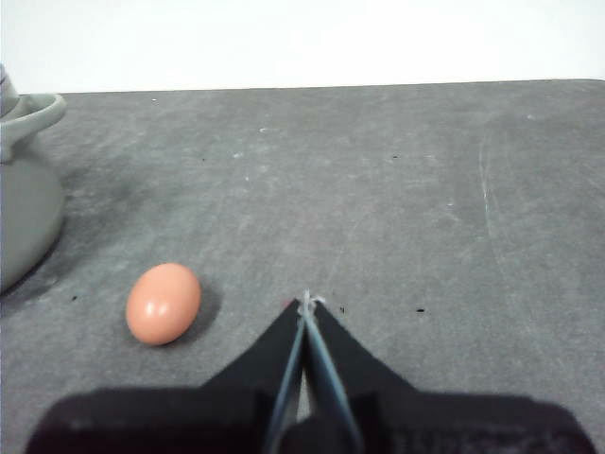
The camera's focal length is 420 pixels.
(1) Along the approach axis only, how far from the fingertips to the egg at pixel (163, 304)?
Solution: About 10.9 cm.
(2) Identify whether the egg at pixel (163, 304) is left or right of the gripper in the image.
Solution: My answer: left.
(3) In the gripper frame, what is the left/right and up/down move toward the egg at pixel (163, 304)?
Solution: The gripper should go 8.9 cm to the left and 6.5 cm down.
